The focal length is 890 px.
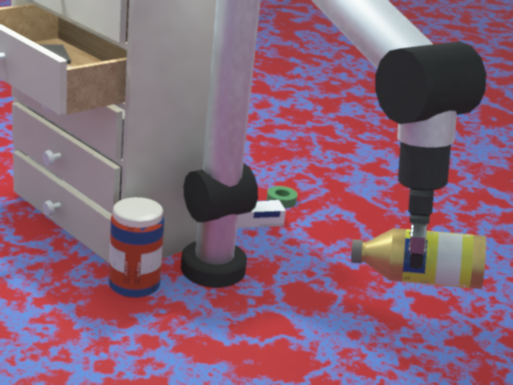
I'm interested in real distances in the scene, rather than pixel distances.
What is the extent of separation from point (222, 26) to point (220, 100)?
0.391 ft

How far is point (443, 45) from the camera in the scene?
104.7cm

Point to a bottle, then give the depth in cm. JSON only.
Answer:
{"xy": [438, 258], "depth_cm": 109.4}

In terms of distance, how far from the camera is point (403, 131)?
3.481ft

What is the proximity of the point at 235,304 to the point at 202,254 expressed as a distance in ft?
0.35

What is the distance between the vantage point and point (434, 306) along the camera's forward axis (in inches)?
61.33

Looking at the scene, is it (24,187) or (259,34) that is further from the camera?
(259,34)

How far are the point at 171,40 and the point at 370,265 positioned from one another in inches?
20.52

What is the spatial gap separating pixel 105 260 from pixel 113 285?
86 mm

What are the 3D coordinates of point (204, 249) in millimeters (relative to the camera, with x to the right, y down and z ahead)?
(-89, 97, 1533)

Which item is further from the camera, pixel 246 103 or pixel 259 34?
pixel 259 34

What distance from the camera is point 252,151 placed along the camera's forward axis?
2.07 meters

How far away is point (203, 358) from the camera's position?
1358 mm

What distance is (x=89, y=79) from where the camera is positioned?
136.0 centimetres

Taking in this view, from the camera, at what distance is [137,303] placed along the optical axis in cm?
147.2

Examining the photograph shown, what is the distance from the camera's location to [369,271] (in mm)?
1642

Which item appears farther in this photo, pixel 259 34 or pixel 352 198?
pixel 259 34

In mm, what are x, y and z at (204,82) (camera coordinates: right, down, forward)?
(-87, -186, 1506)
